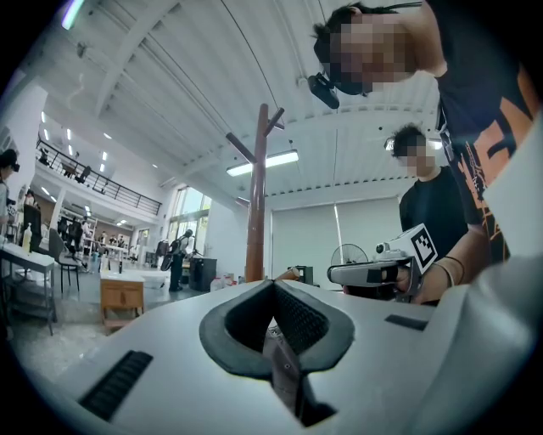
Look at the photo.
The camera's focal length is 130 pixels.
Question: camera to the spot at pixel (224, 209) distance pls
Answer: 12.3 ft, roughly.

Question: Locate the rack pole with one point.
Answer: (254, 204)

